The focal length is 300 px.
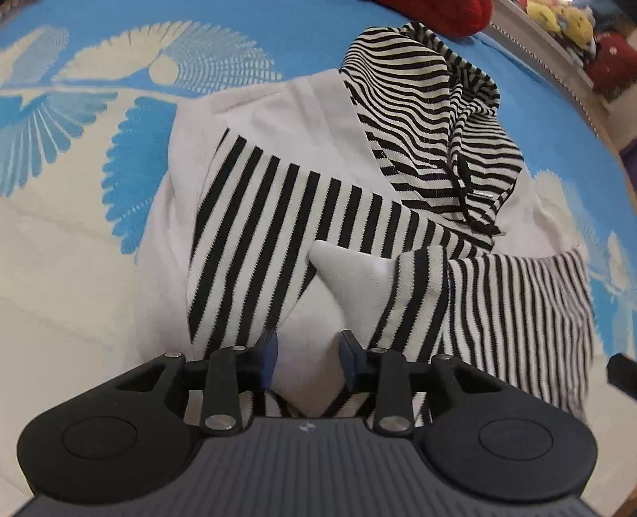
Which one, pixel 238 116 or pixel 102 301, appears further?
pixel 238 116

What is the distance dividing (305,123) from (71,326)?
0.221 m

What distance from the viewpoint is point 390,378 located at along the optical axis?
0.081 metres

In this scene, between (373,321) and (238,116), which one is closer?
(373,321)

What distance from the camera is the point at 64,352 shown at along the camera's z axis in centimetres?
13.0

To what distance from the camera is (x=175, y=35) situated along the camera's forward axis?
0.236 meters

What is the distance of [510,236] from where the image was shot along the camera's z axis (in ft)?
0.814

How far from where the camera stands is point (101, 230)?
6.29 inches

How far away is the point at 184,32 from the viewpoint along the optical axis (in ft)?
0.788

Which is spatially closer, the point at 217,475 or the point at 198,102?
the point at 217,475

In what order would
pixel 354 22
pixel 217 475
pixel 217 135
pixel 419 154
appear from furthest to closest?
pixel 354 22 > pixel 419 154 > pixel 217 135 > pixel 217 475

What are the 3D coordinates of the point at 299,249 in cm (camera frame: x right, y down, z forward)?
(-0.6, -1.0, 18.1)

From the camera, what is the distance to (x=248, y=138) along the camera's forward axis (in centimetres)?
20.0

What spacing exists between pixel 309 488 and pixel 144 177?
0.206 metres

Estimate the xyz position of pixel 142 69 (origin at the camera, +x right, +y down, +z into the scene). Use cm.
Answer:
(-16.4, -19.1, 20.9)

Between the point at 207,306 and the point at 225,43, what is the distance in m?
0.282

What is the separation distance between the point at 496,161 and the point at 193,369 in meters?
0.324

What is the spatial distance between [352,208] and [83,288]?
185mm

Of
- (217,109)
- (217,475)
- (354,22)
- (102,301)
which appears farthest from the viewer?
(354,22)

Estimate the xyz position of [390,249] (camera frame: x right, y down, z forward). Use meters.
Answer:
(0.055, -0.010, 0.197)

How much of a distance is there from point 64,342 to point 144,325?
63 mm

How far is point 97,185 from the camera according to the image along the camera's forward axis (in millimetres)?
167

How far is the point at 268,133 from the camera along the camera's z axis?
20.7cm
